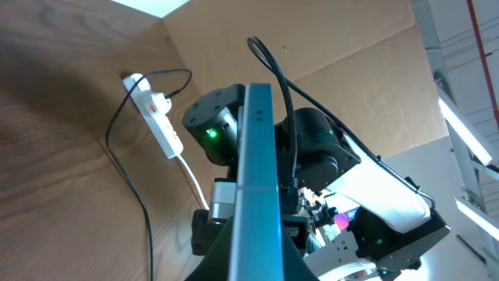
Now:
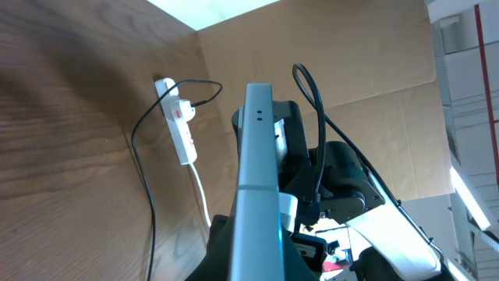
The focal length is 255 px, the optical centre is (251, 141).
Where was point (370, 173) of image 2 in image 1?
[345, 134]
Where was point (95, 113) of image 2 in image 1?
[60, 125]
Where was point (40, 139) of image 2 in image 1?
[0, 163]
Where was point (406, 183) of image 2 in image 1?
[400, 135]
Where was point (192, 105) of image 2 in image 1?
[166, 97]
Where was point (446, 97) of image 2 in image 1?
[434, 40]
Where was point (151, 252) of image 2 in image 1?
[150, 251]
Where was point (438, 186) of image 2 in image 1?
[432, 132]
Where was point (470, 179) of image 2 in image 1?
[468, 118]
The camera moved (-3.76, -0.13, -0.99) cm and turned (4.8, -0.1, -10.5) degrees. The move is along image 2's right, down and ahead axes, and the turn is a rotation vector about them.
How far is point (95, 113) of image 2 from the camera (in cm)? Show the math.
In image 1: (60, 125)
Lens distortion: small
Without the rotation = (60, 125) rotated by (-4.8, 0.1, 10.5) degrees = (66, 112)
Shift in x = 66 - 95 = -29 px
Pixels from centre = 66 - 251 = -185 px
Depth = (focal length · move right - pixels from centre · move ahead) / shift = (255 · (-3.76) - (-185) · (-0.99)) / (-29) = (-958.8 - 183.15) / (-29) = -1141.95 / (-29) = 39.4 cm
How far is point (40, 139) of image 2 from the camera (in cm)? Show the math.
In image 1: (0, 163)
Lens distortion: small
Without the rotation = (0, 163) rotated by (-4.8, 0.1, 10.5) degrees = (-2, 138)
Shift in x = -2 - 40 = -42 px
Pixels from centre = -2 - 251 = -253 px
Depth = (focal length · move right - pixels from centre · move ahead) / shift = (255 · (-3.76) - (-253) · (-0.99)) / (-42) = (-958.8 - 250.47) / (-42) = -1209.27 / (-42) = 28.8 cm
